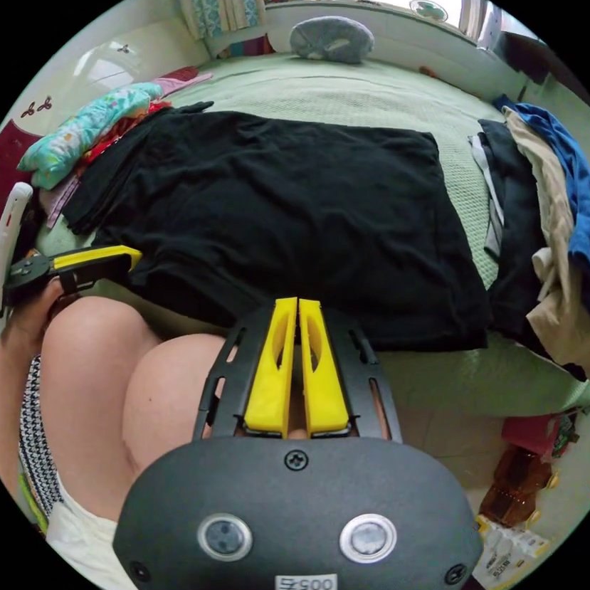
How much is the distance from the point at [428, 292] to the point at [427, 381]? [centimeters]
Around 8.5 cm.
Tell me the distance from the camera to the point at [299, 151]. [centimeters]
Around 21.4 cm.
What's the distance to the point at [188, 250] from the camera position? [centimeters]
Around 18.2 cm.
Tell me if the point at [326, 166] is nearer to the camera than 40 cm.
Yes.
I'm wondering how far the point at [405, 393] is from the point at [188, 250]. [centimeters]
Around 25.6 cm.
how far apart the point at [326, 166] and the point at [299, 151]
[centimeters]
Around 4.5 cm.
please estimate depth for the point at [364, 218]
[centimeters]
Around 17.2 cm.
